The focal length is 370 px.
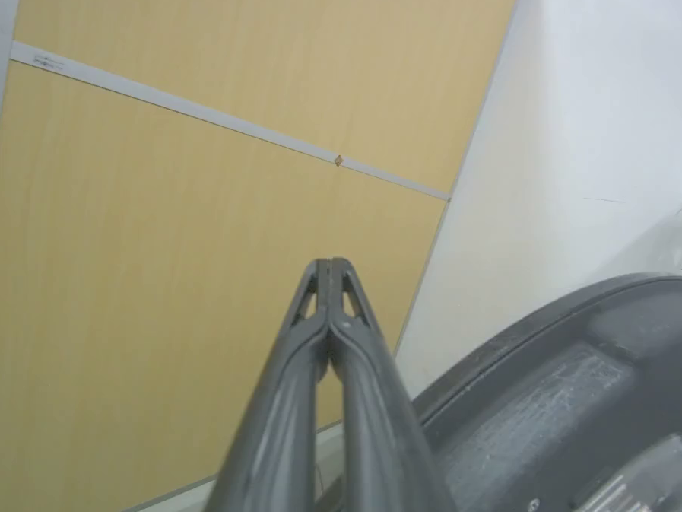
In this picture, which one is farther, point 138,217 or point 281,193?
point 281,193

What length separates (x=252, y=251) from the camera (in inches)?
25.48

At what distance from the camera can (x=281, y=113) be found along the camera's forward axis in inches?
23.27

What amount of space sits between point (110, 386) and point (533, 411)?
23.30 inches

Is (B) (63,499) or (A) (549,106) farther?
(A) (549,106)

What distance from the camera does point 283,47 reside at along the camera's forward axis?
550mm

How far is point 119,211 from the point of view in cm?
46.9

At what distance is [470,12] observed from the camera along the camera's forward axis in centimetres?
84.1

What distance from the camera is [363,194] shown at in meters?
0.810

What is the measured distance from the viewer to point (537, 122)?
3.017ft

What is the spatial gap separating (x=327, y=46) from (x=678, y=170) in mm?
759

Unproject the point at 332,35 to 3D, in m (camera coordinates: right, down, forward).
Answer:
(-0.014, -0.364, 0.602)

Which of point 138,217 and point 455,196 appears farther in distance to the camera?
point 455,196

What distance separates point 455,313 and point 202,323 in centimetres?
73.0

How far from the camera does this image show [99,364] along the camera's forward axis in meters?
0.524

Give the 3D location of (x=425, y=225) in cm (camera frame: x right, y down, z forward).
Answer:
(23.7, -8.5, 105.2)

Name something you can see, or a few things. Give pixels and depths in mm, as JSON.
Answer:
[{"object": "tan panelled wall", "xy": [156, 249], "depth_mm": 523}, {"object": "white wall", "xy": [574, 136], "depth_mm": 870}]

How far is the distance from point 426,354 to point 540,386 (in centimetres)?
103.3
